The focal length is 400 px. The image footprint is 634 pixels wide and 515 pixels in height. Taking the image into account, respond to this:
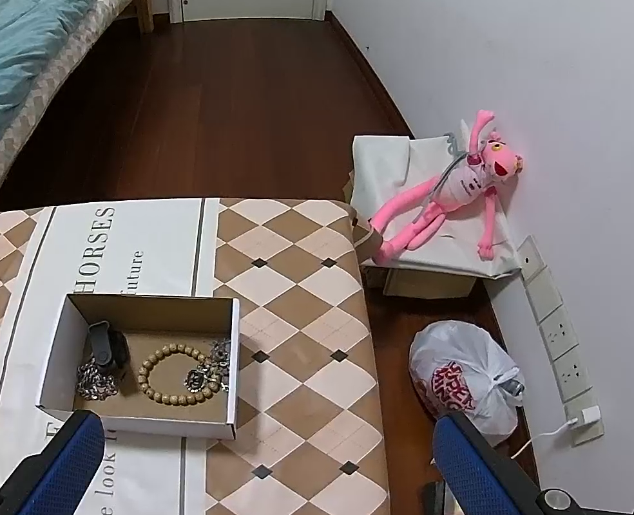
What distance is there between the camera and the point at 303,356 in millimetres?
404

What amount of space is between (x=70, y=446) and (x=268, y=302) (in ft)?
1.187

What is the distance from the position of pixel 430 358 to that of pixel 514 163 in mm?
453

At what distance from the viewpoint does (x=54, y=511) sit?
0.061m

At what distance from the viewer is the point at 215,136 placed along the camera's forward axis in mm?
1318

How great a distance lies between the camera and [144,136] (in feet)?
4.223

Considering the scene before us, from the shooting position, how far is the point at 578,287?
63.4cm

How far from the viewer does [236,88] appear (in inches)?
60.48

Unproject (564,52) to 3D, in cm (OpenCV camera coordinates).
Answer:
(48.9, -40.6, 58.5)

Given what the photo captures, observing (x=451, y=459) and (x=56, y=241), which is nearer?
(x=451, y=459)

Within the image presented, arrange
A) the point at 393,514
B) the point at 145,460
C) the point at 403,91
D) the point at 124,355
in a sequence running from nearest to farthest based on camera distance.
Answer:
the point at 145,460, the point at 124,355, the point at 393,514, the point at 403,91

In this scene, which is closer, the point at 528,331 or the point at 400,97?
the point at 528,331

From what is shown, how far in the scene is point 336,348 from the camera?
415 mm

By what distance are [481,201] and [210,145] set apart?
882 mm

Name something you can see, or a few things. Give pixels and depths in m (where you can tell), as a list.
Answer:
- white plastic bag [464, 378]: 0.683 m
- metal charm bracelet [221, 351]
- black wristband [107, 349]: 0.321 m
- pink plush toy [458, 185]: 0.857 m
- table [303, 314]: 0.434 m
- wooden bead bracelet [174, 376]

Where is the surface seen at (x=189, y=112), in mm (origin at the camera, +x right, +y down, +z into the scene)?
(-471, -567, 1397)

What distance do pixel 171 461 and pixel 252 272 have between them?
231 mm

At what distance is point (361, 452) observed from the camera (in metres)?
0.350
